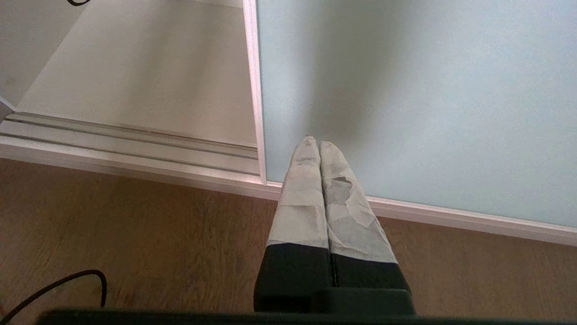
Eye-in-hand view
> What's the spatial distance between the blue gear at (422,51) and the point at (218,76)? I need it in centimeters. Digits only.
not in view
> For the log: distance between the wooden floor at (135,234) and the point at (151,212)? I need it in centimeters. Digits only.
6.1
